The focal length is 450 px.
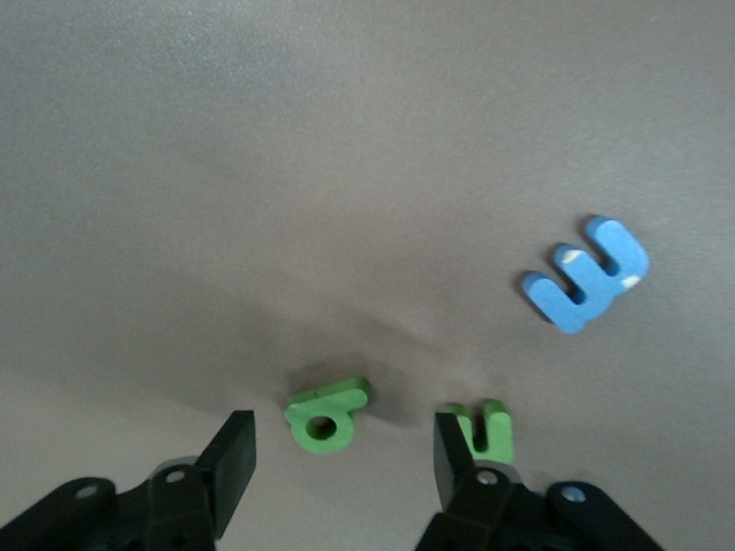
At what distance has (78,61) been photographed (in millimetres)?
140

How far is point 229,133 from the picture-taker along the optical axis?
0.473ft

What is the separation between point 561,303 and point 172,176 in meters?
0.138

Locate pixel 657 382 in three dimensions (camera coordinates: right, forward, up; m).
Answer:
(0.106, 0.164, -0.038)

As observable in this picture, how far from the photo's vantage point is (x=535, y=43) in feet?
0.437

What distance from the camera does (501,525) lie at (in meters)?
0.097

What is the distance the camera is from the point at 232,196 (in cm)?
15.0

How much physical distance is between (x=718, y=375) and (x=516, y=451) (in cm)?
7.8

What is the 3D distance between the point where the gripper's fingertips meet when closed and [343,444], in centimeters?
0.6

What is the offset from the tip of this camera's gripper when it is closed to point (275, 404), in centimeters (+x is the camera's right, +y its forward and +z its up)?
(-2.7, 0.8, 1.4)

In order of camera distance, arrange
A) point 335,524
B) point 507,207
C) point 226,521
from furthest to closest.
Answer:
point 335,524 → point 507,207 → point 226,521

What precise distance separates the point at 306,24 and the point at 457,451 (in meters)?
0.135

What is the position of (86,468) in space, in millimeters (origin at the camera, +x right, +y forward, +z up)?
(-119, 185, -79)

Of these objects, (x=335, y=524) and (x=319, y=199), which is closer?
(x=319, y=199)

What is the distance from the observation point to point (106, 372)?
17.1cm

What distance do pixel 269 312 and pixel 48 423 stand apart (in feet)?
0.348

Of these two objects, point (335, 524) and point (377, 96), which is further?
point (335, 524)

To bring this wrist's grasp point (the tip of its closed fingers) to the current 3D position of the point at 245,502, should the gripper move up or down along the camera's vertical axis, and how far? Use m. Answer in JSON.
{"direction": "down", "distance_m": 0.031}

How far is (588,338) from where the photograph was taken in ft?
0.524

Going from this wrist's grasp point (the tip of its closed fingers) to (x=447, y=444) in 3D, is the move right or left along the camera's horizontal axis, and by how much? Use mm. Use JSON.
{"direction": "right", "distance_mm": 33}

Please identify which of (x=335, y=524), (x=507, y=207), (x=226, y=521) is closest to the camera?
(x=226, y=521)

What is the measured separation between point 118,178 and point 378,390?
4.66 inches

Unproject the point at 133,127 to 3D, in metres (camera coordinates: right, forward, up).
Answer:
(-0.078, 0.145, 0.050)

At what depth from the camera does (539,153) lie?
0.142 meters

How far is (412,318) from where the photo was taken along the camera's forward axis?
0.526 ft

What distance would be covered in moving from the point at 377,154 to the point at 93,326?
0.123 metres

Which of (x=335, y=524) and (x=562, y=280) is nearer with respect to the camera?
(x=562, y=280)
